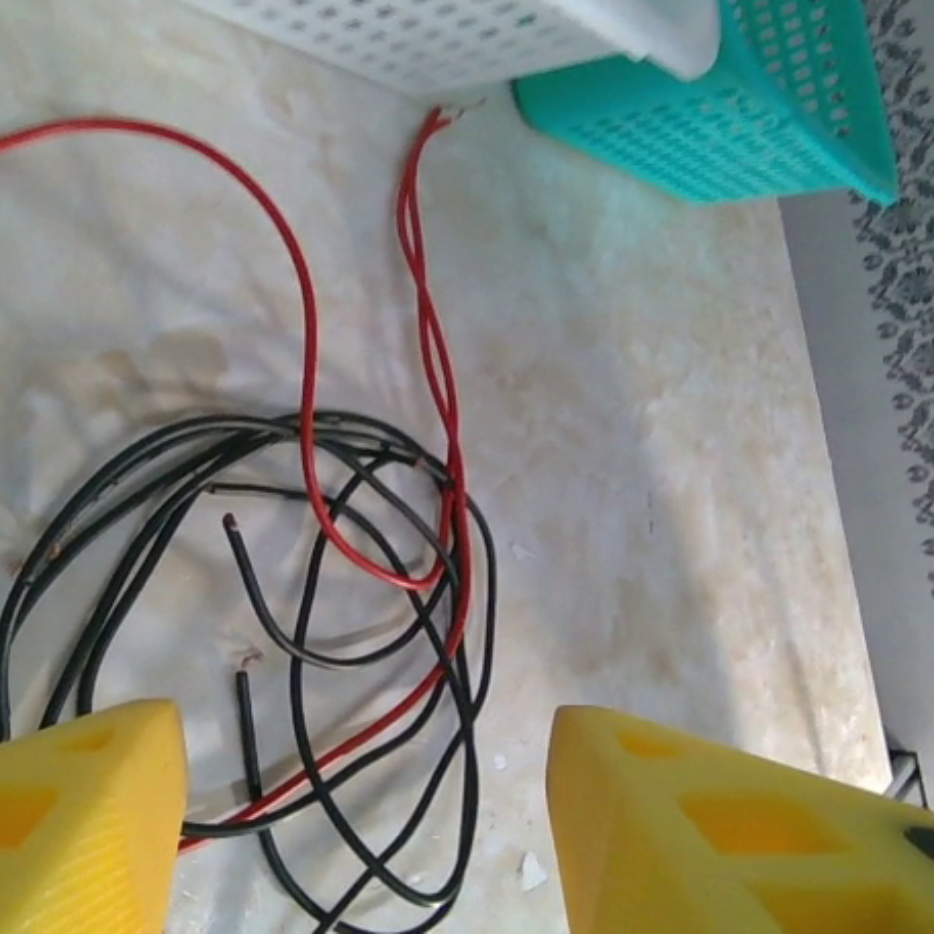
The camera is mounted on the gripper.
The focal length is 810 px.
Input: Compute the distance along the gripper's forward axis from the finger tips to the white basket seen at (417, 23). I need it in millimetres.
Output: 201 millimetres along the approach axis.
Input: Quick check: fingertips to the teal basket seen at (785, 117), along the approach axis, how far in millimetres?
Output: Around 270 millimetres to go.
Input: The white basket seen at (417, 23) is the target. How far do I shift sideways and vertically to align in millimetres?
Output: You'd go 15 millimetres to the right and 82 millimetres up.
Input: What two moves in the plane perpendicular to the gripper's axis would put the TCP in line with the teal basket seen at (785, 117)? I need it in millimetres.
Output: The sideways and vertical offset from the gripper's axis to the teal basket seen at (785, 117) is 164 millimetres to the right and 52 millimetres up.
